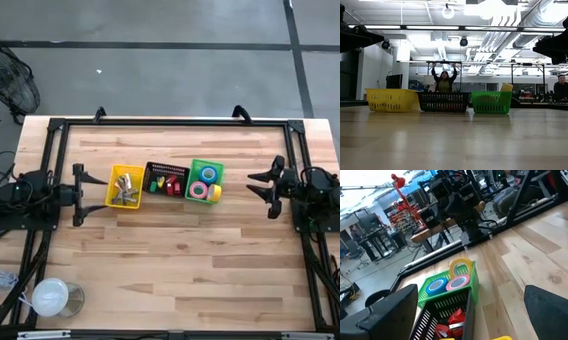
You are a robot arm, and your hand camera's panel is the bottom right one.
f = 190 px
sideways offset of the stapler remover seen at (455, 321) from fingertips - Left 1.4 centimetres.
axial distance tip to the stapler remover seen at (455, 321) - 19.7 centimetres.
